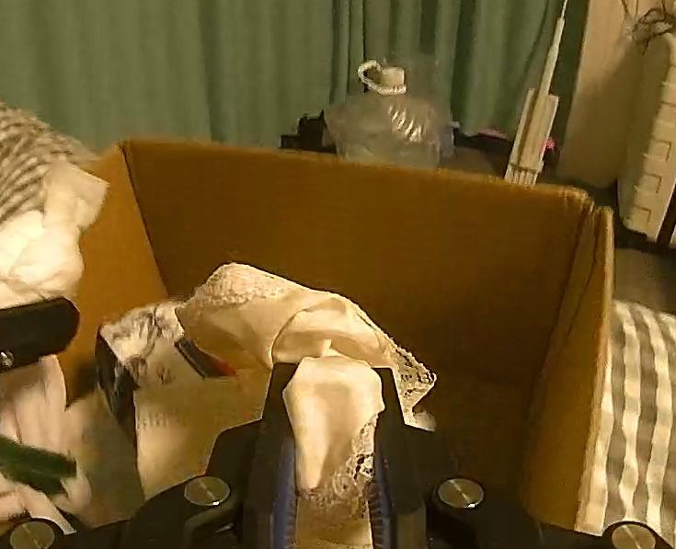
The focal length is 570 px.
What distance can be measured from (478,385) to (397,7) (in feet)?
6.289

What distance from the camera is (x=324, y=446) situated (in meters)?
0.106

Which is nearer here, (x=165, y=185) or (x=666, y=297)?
(x=165, y=185)

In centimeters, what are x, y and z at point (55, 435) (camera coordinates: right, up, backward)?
(-10.9, -6.4, -19.5)

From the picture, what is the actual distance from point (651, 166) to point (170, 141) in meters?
1.462

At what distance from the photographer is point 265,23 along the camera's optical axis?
5.266ft

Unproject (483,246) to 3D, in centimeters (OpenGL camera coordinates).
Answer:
(5.6, 1.0, -21.5)

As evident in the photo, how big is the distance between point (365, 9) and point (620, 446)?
1.973 m

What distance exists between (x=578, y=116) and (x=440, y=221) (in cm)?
180.9

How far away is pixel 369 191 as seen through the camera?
0.219 meters

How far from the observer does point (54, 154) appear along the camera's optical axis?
0.468 m

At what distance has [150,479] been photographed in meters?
0.142

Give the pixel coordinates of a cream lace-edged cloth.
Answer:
(332, 400)

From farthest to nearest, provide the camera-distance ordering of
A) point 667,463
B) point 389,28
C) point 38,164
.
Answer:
point 389,28, point 38,164, point 667,463

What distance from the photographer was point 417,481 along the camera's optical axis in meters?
0.083

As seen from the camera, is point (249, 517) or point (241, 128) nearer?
point (249, 517)

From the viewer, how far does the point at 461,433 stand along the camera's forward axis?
0.798ft

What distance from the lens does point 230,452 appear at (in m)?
0.088
